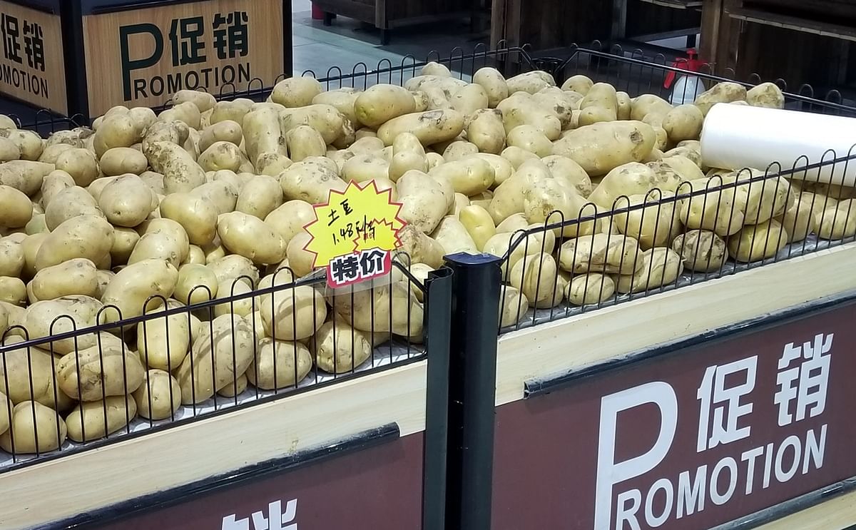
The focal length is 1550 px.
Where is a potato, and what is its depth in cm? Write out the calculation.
Pixel: (607, 145)
Edge pixels: (553, 153), (655, 139)
Size in the image = √((655 − 553)² + (153 − 139)²) = 103 px
True size ≈ 15.5 cm
Depth = focal length × true size ÷ size in the image = 1550 × 15.5 ÷ 103 = 233.3 cm
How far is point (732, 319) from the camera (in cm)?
211.0
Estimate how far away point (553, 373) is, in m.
1.97
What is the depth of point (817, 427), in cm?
225.3
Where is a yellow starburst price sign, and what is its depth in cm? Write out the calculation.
Pixel: (355, 234)
Edge pixels: (329, 284), (376, 186)
Size in the image = √((376 − 329)² + (284 − 186)²) = 109 px
True size ≈ 12.9 cm
Depth = focal length × true size ÷ size in the image = 1550 × 12.9 ÷ 109 = 183.4 cm
